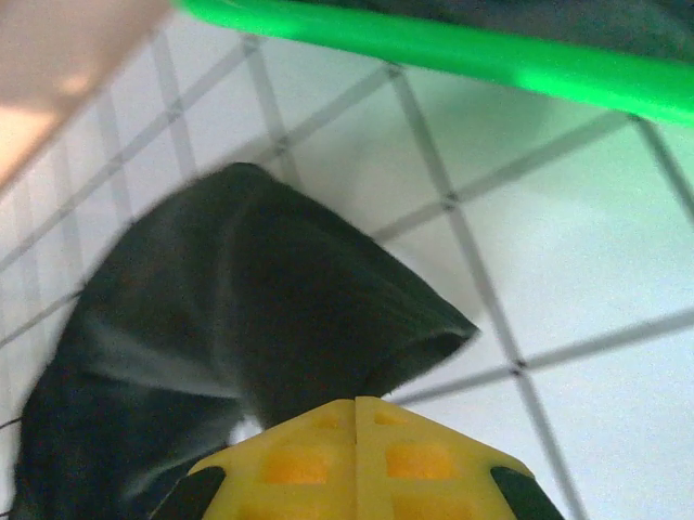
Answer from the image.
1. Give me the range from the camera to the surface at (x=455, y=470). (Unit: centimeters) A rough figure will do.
6 cm
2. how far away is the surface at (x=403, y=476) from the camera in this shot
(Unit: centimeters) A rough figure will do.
7 cm
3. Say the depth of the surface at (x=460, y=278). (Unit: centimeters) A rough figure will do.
25 cm
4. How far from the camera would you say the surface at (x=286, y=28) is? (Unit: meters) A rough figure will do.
0.20 m
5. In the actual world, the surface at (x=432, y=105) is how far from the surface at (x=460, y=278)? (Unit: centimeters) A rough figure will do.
11 cm
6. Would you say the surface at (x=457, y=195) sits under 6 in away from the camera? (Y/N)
N
